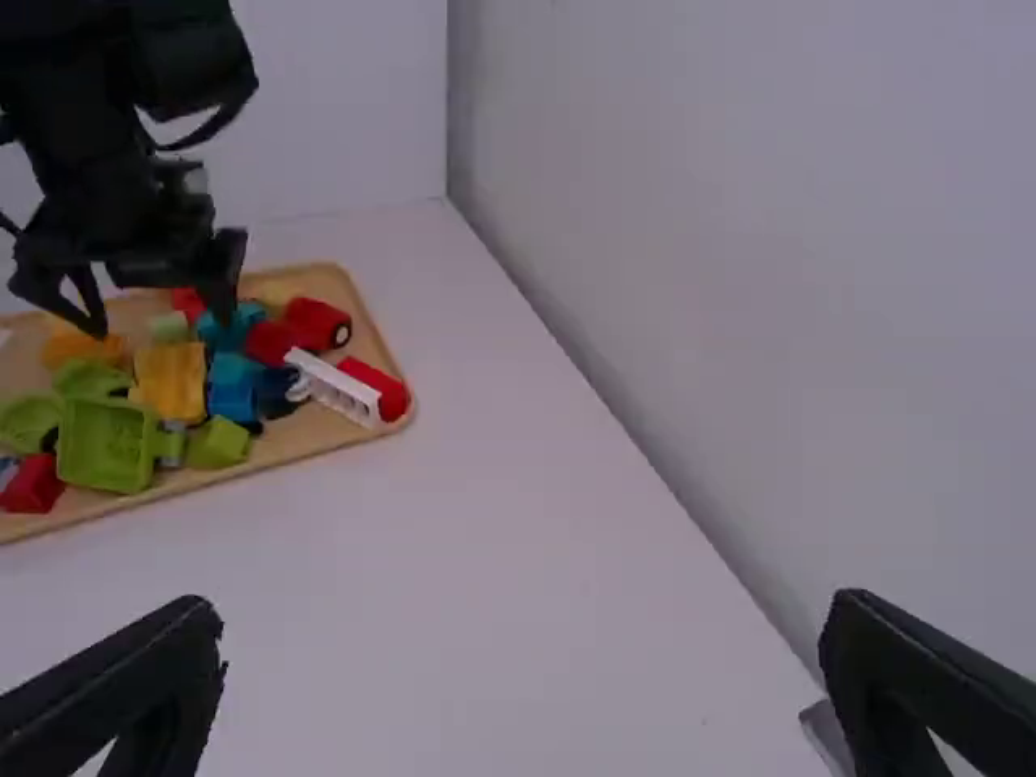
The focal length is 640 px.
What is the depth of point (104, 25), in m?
0.320
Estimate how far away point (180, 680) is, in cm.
8.4
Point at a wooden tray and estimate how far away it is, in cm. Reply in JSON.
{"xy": [311, 433], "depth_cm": 53.6}
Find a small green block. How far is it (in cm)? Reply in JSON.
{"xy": [220, 444], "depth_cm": 48.5}
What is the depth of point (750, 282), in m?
0.437
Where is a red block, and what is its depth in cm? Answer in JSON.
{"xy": [34, 489], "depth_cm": 44.4}
